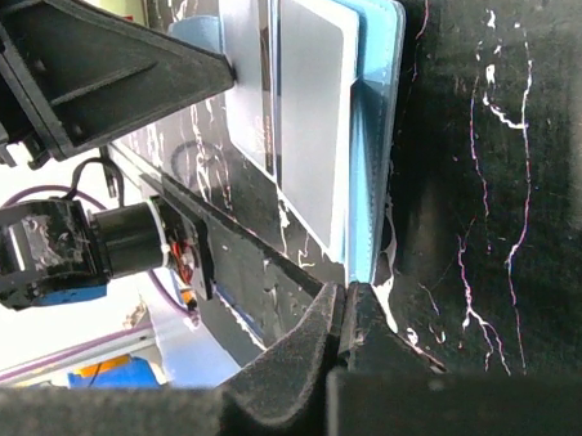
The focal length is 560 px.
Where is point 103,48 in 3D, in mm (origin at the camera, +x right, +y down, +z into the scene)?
(-80, -74, 258)

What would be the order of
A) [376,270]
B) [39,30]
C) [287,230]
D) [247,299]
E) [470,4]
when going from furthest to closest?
[247,299], [287,230], [39,30], [376,270], [470,4]

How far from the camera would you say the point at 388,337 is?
10.0 cm

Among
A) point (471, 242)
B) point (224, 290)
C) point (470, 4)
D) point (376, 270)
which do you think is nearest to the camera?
point (470, 4)

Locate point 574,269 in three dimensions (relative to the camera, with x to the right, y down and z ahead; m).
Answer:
(0.071, 0.013, 0.131)

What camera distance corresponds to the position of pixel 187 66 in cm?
27.0

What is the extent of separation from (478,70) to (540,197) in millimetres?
39

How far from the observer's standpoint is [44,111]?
250 millimetres

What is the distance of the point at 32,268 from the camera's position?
45.5cm

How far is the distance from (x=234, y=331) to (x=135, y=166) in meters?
0.286

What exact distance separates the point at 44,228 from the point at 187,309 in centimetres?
16.7

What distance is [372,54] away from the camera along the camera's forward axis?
0.172 m

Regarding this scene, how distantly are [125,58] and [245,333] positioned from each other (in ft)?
0.720

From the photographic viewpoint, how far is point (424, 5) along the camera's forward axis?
0.526 ft

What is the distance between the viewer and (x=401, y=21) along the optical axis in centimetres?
16.1

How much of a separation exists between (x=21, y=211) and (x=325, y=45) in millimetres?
357

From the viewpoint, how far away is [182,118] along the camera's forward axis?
426 millimetres

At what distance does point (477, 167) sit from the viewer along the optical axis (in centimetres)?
15.5

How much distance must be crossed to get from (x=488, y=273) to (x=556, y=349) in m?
0.030

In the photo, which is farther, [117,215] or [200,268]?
[117,215]

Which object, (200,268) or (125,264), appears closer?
(200,268)

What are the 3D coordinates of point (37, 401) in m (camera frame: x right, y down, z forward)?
(-0.015, 0.011, 0.035)

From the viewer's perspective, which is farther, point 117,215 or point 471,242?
point 117,215
